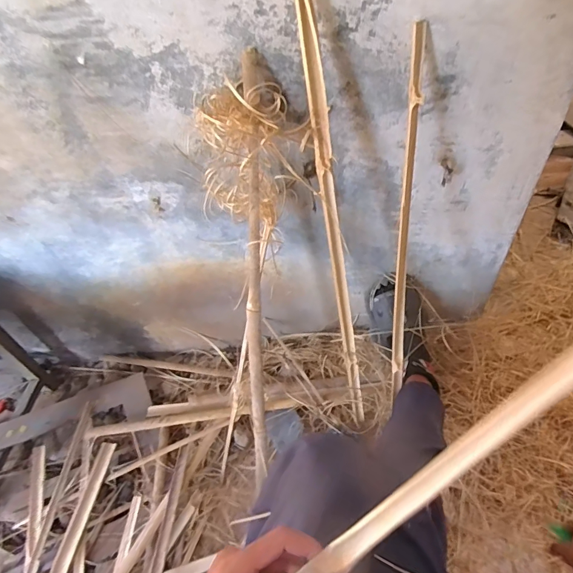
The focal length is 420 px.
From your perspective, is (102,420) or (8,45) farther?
(102,420)

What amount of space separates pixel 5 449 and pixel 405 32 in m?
1.218

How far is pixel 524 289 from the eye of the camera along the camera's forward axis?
1.174 metres

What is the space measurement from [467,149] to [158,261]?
657mm

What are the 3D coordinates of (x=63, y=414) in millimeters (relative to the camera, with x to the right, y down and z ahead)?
(-570, 340, 1142)

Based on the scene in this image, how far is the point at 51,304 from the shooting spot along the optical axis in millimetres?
1102

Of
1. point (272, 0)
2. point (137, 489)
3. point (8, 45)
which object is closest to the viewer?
point (272, 0)

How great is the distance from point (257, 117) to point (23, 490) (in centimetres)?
96.8

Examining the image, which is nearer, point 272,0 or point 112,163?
point 272,0

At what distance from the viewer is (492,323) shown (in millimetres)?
1079

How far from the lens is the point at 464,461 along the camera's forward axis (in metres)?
0.284

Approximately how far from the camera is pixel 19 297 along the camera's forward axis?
3.516ft

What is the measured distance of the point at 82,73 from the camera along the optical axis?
2.122ft

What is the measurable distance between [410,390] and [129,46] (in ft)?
2.435

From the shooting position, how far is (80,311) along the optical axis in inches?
43.87

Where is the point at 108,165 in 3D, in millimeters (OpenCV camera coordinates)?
(-294, -200, 761)

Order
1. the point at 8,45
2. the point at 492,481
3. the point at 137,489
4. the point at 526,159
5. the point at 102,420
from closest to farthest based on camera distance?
the point at 8,45 → the point at 526,159 → the point at 492,481 → the point at 137,489 → the point at 102,420

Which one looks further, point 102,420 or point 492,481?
point 102,420

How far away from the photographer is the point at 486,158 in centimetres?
72.6

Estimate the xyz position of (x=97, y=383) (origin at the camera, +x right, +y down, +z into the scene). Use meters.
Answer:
(-0.501, 0.269, 1.186)

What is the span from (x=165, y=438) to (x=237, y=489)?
8.68 inches

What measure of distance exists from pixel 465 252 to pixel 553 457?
18.52 inches

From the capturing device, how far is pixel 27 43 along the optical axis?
621 millimetres
